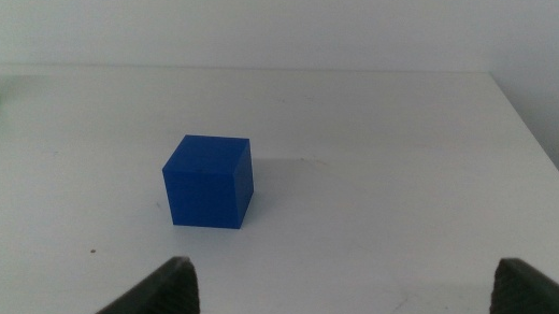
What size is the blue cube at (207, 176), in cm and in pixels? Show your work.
Real span ≈ 6.8 cm
Endpoints: (205, 226), (210, 137)
Span in the image = √((210 − 205)² + (226 − 137)²) = 89 px
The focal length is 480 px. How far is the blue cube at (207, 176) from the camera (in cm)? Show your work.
Depth = focal length × real span / span in the image = 480 × 6.8 / 89 = 36.7 cm
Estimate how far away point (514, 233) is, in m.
0.36
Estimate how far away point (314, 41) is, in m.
0.62
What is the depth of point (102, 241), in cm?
35.0
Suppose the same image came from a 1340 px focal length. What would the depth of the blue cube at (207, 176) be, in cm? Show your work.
Depth = focal length × real span / span in the image = 1340 × 6.8 / 89 = 102.4 cm
